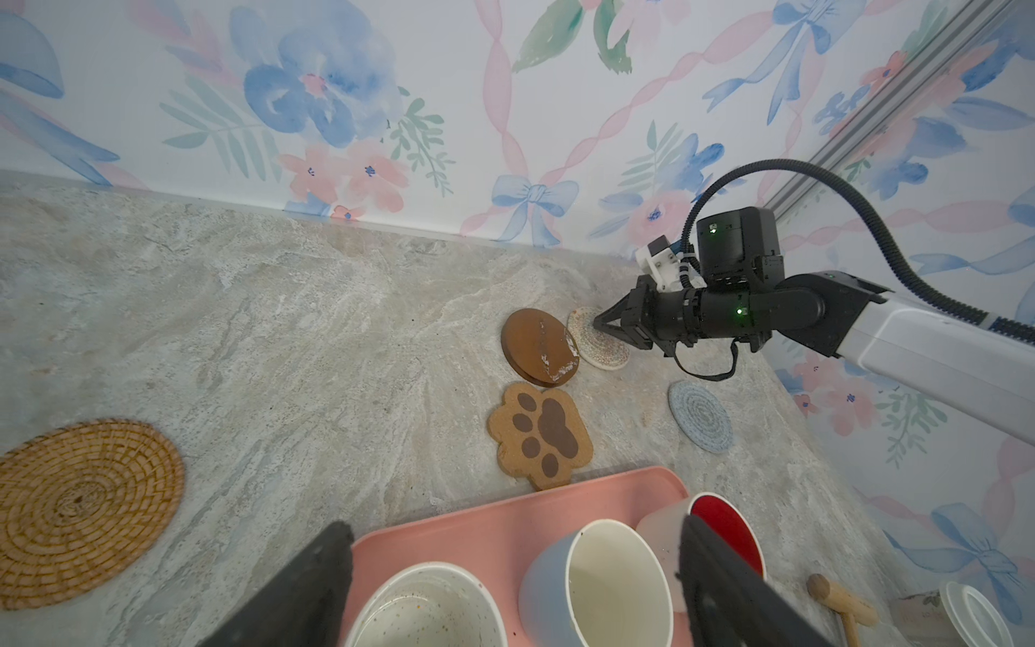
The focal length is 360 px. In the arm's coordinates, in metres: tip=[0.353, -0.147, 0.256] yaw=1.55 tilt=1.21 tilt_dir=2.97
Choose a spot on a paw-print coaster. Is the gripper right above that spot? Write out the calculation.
Paw-print coaster: at (537, 427)
Spot straight below the gripper: (389, 616)
Error right in the image ≈ 0.123 m
Error up in the image ≈ 0.159 m
Image right, in the arm's axes = (cos(yaw), sin(yaw)) = (cos(1.55), sin(1.55)) = (0.021, 1.000)
Image up, in the arm's axes = (-sin(yaw), cos(yaw)) = (-1.000, 0.021)
Move = error right × image right + error up × image up = 0.123 × (0.021, 1.000) + 0.159 × (-1.000, 0.021) = (-0.156, 0.126) m
Target = tip + move = (0.353, -0.147) + (-0.156, 0.126) = (0.197, -0.021) m
Distance to move = √((-0.156)² + 0.126²) = 0.201 m
Lined up (within 0.02 m)? 0.201 ≥ 0.02, so no
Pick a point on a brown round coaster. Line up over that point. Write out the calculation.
Brown round coaster: at (540, 351)
Spot straight below the gripper: (389, 616)
Error right in the image ≈ 0.129 m
Error up in the image ≈ 0.253 m
Image right, in the arm's axes = (cos(yaw), sin(yaw)) = (cos(1.55), sin(1.55)) = (0.021, 1.000)
Image up, in the arm's axes = (-sin(yaw), cos(yaw)) = (-1.000, 0.021)
Move = error right × image right + error up × image up = 0.129 × (0.021, 1.000) + 0.253 × (-1.000, 0.021) = (-0.250, 0.134) m
Target = tip + move = (0.353, -0.147) + (-0.250, 0.134) = (0.103, -0.013) m
Distance to move = √((-0.250)² + 0.134²) = 0.284 m
Lined up before moving (within 0.02 m)? 0.284 ≥ 0.02, so no
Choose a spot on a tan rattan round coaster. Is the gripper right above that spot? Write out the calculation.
Tan rattan round coaster: at (91, 483)
Spot straight below the gripper: (389, 616)
Error right in the image ≈ -0.207 m
Error up in the image ≈ 0.062 m
Image right, in the arm's axes = (cos(yaw), sin(yaw)) = (cos(1.55), sin(1.55)) = (0.021, 1.000)
Image up, in the arm's axes = (-sin(yaw), cos(yaw)) = (-1.000, 0.021)
Move = error right × image right + error up × image up = -0.207 × (0.021, 1.000) + 0.062 × (-1.000, 0.021) = (-0.066, -0.206) m
Target = tip + move = (0.353, -0.147) + (-0.066, -0.206) = (0.287, -0.353) m
Distance to move = √((-0.066)² + (-0.206)²) = 0.216 m
Lined up (within 0.02 m)? 0.216 ≥ 0.02, so no
